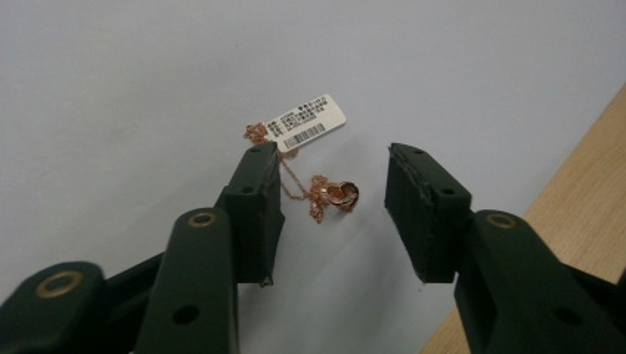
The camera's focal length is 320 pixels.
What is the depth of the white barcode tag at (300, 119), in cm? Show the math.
Physical span ≈ 1.4 cm
Opposite edges: (295, 108), (310, 139)
Apparent span = sqrt((310 - 295)^2 + (139 - 108)^2) = 34 px
Distance from the camera = focal length * physical span / apparent span = 320 * 1.4 / 34 = 13.2 cm
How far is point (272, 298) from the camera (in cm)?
10.4
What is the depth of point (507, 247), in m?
0.06
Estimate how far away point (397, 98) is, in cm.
13.8
